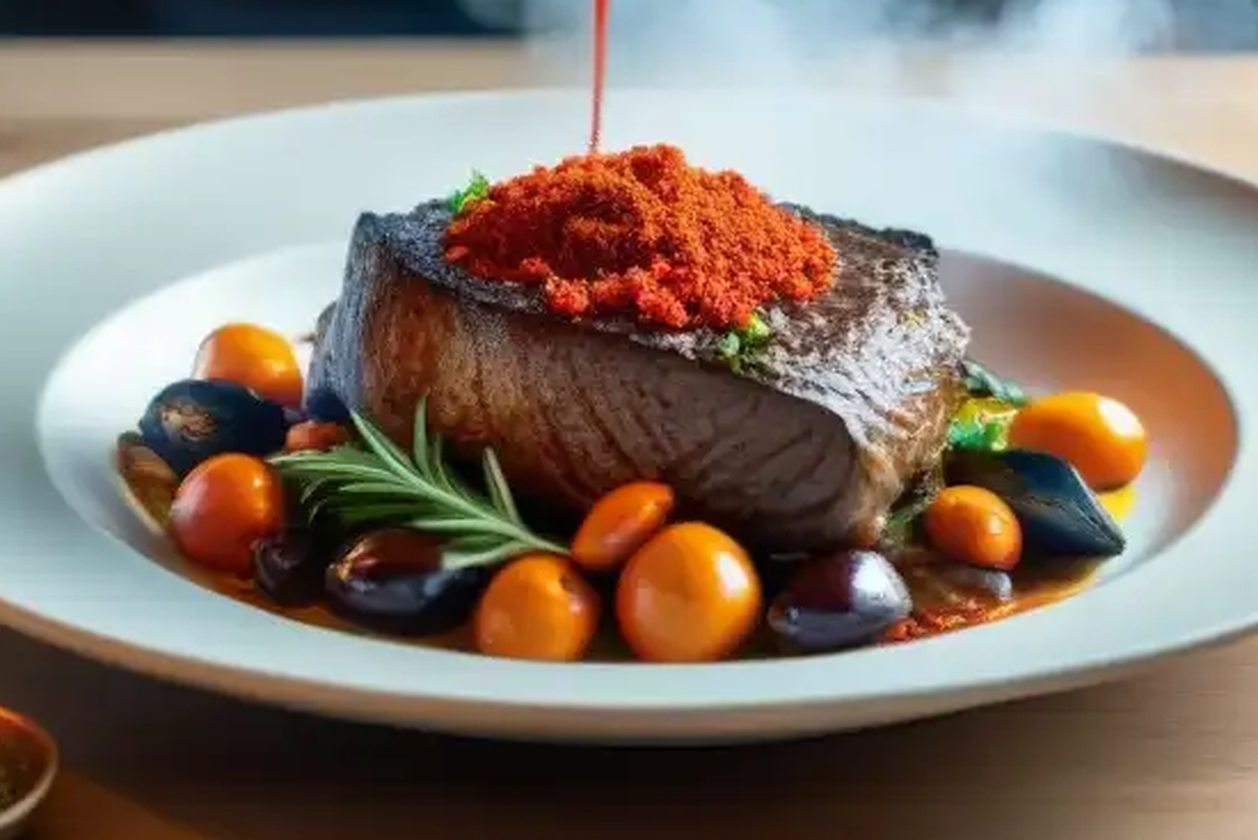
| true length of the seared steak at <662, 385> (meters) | 0.114 |
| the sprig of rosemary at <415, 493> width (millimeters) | 22 |
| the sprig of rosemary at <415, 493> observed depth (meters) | 0.788 |
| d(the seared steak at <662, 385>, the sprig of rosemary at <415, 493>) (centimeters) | 5.2 |
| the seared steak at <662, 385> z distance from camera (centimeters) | 81.3 |
